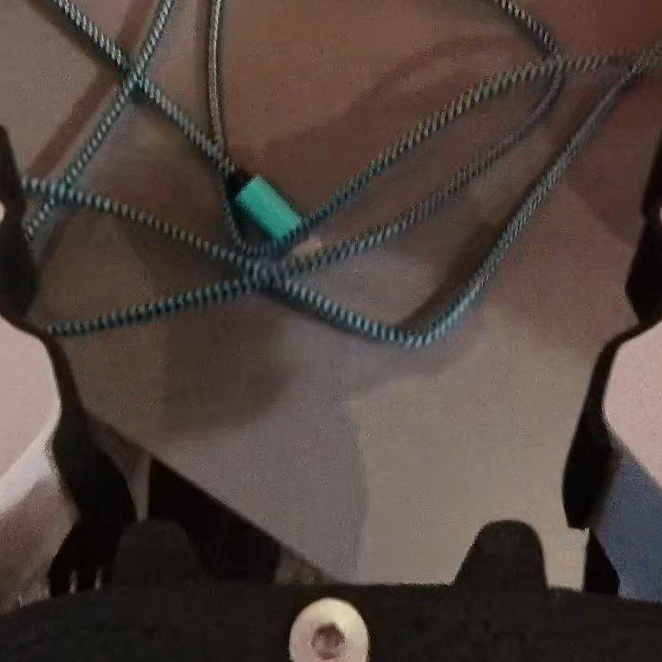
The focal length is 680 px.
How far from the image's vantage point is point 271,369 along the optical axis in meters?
0.185

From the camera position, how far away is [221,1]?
0.565 ft

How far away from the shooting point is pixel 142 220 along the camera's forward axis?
0.584 feet

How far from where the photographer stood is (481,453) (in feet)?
0.612

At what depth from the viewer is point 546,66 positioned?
175 mm

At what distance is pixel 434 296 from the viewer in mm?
183

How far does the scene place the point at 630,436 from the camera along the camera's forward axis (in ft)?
0.239

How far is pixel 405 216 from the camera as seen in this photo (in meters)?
0.163
